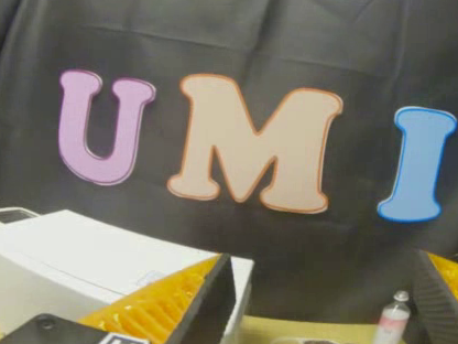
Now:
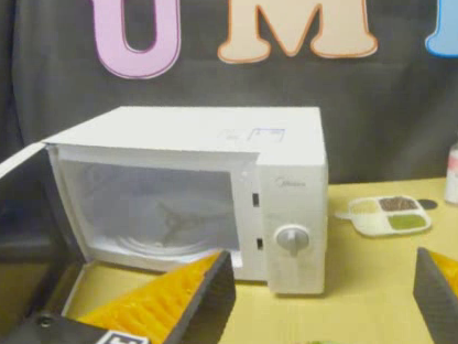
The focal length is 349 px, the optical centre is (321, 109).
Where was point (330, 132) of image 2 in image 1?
[262, 282]
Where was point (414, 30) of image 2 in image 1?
[369, 192]
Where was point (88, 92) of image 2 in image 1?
[44, 177]
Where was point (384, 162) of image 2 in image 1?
[312, 315]
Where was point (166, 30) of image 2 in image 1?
[124, 145]
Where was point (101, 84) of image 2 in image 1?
[57, 175]
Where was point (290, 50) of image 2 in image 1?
[238, 196]
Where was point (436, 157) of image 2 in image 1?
[368, 314]
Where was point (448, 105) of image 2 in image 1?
[390, 268]
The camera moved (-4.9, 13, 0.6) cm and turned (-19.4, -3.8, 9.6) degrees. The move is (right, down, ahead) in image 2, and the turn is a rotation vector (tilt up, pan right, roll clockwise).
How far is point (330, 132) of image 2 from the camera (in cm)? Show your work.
In image 1: (262, 282)
Lens distortion: too large to triangulate
Depth by eye ≈ 83.5 cm
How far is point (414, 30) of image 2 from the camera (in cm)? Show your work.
In image 1: (369, 192)
Lens distortion: too large to triangulate
Depth by eye ≈ 78.3 cm
